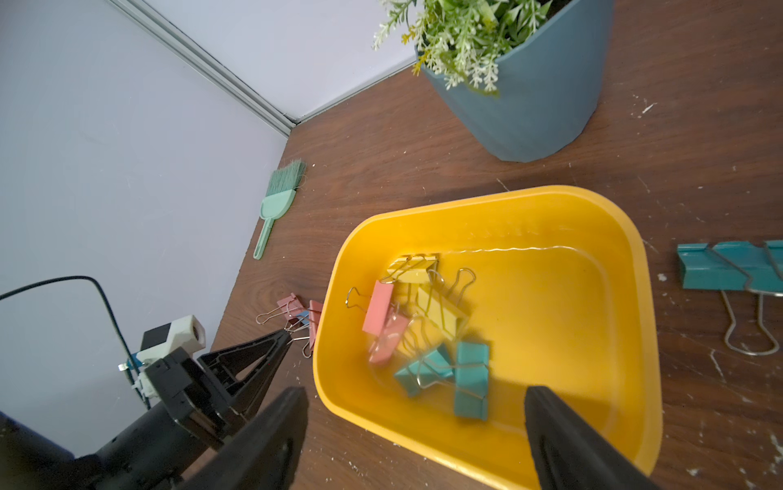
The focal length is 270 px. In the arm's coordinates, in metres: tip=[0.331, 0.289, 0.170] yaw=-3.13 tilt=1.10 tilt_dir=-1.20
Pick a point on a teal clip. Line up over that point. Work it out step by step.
Teal clip: at (471, 371)
Going straight down, the gripper lands at: (520, 412)
Gap right in the image ≈ -0.030 m
Gap up in the image ≈ 0.026 m
Image right, in the arm's axes = (cos(yaw), sin(yaw)) = (cos(-3.13), sin(-3.13)) = (-1.000, -0.012)
Image up, in the arm's axes = (-sin(yaw), cos(yaw)) = (0.012, -1.000)
Move = gap right × image right + gap up × image up = -0.030 × (-1.000, -0.012) + 0.026 × (0.012, -1.000) = (0.030, -0.026) m
Target = tip + move = (0.331, 0.289) + (0.030, -0.026) = (0.361, 0.263) m
Distance to move = √(0.030² + (-0.026)²) = 0.040 m
Lined up before the move (within 0.02 m)? 0.040 ≥ 0.02, so no
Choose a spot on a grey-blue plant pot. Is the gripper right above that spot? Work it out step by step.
Grey-blue plant pot: at (526, 123)
Going straight down, the gripper lands at: (520, 412)
Gap right in the image ≈ 0.057 m
Gap up in the image ≈ 0.179 m
Image right, in the arm's axes = (cos(yaw), sin(yaw)) = (cos(-3.13), sin(-3.13)) = (-1.000, -0.012)
Image up, in the arm's axes = (-sin(yaw), cos(yaw)) = (0.012, -1.000)
Move = gap right × image right + gap up × image up = 0.057 × (-1.000, -0.012) + 0.179 × (0.012, -1.000) = (-0.055, -0.180) m
Target = tip + move = (0.331, 0.289) + (-0.055, -0.180) = (0.276, 0.109) m
Distance to move = √((-0.055)² + (-0.180)²) = 0.188 m
Lined up (within 0.02 m)? 0.188 ≥ 0.02, so no
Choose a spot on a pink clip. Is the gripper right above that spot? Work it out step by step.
Pink clip: at (381, 291)
Going straight down, the gripper lands at: (520, 412)
Gap right in the image ≈ -0.118 m
Gap up in the image ≈ 0.105 m
Image right, in the arm's axes = (cos(yaw), sin(yaw)) = (cos(-3.13), sin(-3.13)) = (-1.000, -0.012)
Image up, in the arm's axes = (-sin(yaw), cos(yaw)) = (0.012, -1.000)
Move = gap right × image right + gap up × image up = -0.118 × (-1.000, -0.012) + 0.105 × (0.012, -1.000) = (0.119, -0.104) m
Target = tip + move = (0.331, 0.289) + (0.119, -0.104) = (0.450, 0.185) m
Distance to move = √(0.119² + (-0.104)²) = 0.158 m
Lined up (within 0.02 m)? 0.158 ≥ 0.02, so no
